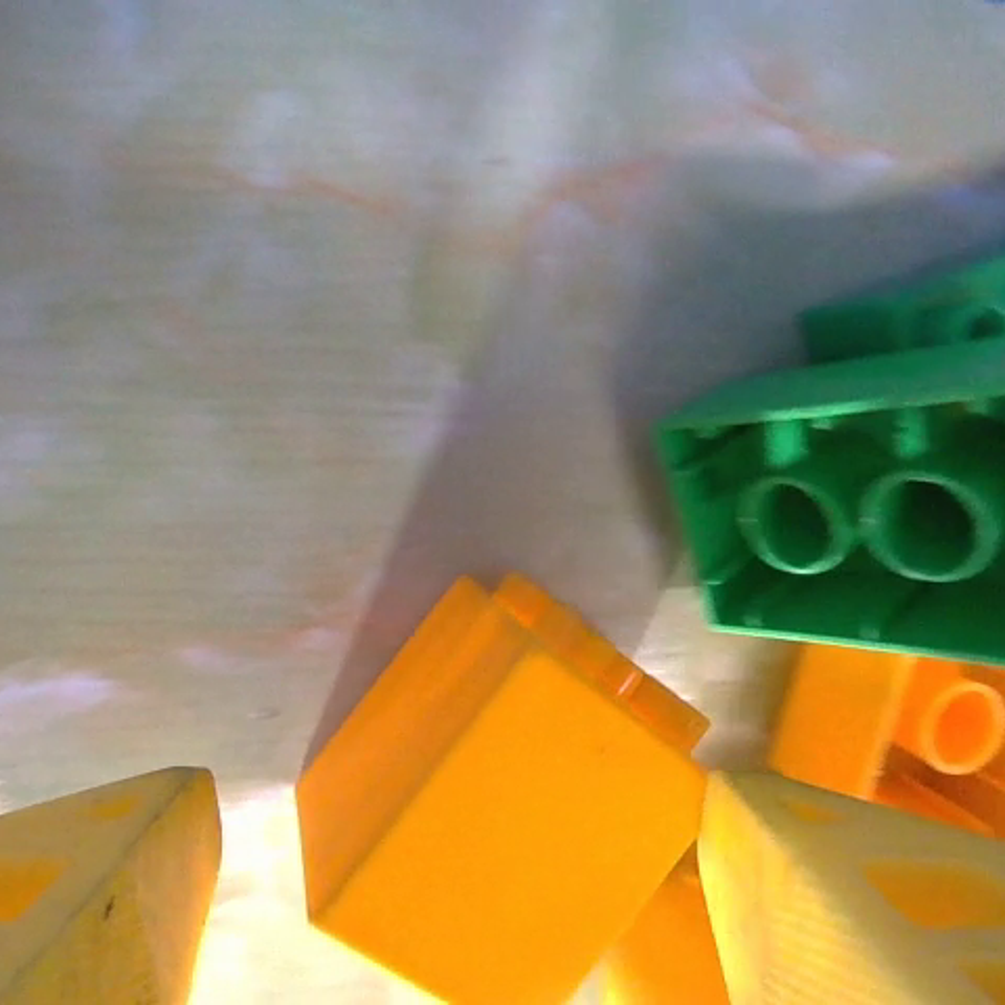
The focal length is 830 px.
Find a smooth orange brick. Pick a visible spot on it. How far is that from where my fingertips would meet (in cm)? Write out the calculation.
Where the fingertips would meet: at (457, 759), depth ≈ 9.5 cm
Smooth orange brick: at (501, 838), depth ≈ 9.0 cm
Ahead = object depth − fingertip depth = 9.0 − 9.5 = -0.5 cm
Right of the fingertips ≈ 0.5 cm
Down from the fingertips ≈ 0.7 cm
Total distance = √(ahead² + right² + down²) = √((-0.5)² + 0.5² + 0.7²) = 1.0 cm
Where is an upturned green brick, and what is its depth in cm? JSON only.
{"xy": [878, 503], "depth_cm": 9.1}
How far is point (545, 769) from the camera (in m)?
0.09
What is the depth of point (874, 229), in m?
0.12
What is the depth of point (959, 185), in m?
0.12
